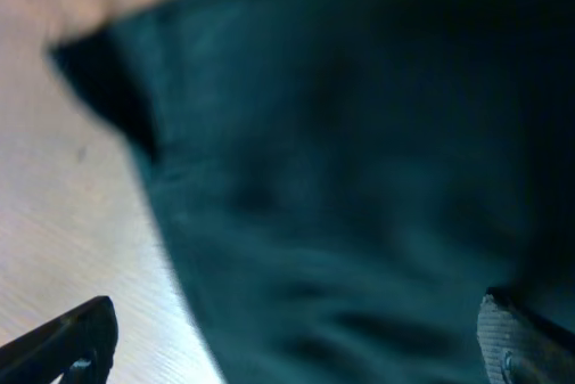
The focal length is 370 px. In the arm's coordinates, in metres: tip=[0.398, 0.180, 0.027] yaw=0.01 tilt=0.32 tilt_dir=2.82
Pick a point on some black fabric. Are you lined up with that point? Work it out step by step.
Black fabric: at (394, 136)
Spot straight below the gripper: (326, 256)
Gap right in the image ≈ 0.019 m
Gap up in the image ≈ 0.044 m
Image right, in the arm's axes = (cos(yaw), sin(yaw)) = (cos(0.01), sin(0.01)) = (1.000, 0.010)
Image up, in the arm's axes = (-sin(yaw), cos(yaw)) = (-0.010, 1.000)
Move = gap right × image right + gap up × image up = 0.019 × (1.000, 0.010) + 0.044 × (-0.010, 1.000) = (0.019, 0.044) m
Target = tip + move = (0.398, 0.180) + (0.019, 0.044) = (0.417, 0.224) m
Length of the move = √(0.019² + 0.044²) = 0.048 m
Lined up (within 0.02 m)? 0.048 ≥ 0.02, so no
